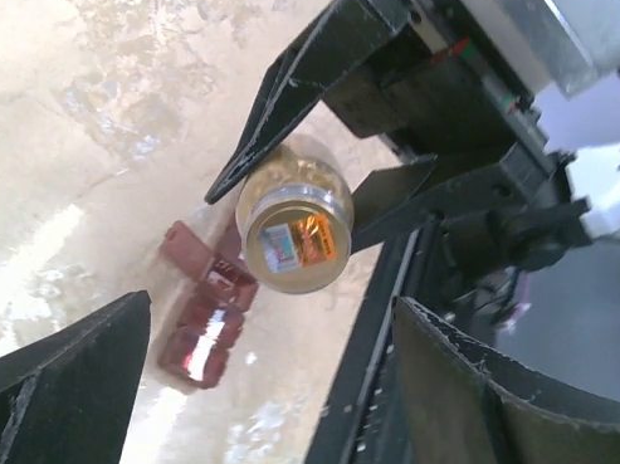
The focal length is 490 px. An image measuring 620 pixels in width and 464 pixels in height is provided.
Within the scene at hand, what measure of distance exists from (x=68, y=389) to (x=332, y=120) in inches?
17.67

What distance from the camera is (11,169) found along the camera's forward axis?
0.31 metres

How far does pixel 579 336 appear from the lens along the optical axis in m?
0.61

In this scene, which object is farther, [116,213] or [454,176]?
[116,213]

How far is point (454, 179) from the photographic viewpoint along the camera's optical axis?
0.625ft

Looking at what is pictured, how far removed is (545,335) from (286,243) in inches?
19.61

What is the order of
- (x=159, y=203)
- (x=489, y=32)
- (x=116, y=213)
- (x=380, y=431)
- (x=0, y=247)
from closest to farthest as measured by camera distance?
(x=489, y=32)
(x=0, y=247)
(x=116, y=213)
(x=159, y=203)
(x=380, y=431)

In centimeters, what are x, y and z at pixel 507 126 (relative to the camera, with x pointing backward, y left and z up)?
(-17.6, -7.0, 3.8)

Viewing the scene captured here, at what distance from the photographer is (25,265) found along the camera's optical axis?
0.963 feet

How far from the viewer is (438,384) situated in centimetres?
10.3

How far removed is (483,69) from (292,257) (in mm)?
94

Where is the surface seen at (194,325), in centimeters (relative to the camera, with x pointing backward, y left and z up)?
(-32.0, 7.6, -6.1)

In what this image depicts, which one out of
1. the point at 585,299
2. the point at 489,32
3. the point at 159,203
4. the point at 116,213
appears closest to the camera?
the point at 489,32

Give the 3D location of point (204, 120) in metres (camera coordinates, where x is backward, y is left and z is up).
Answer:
(-0.414, 0.090, 0.095)

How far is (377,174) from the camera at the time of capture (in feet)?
0.83

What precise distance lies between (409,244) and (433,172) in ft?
1.02

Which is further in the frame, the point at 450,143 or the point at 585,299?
the point at 585,299

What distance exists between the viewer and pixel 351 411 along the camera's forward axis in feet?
1.30

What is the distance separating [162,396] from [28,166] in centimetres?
17.5

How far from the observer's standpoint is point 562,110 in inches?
26.91

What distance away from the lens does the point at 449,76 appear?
0.17m

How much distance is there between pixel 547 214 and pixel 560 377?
24.5cm

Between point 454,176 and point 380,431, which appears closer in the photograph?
point 454,176
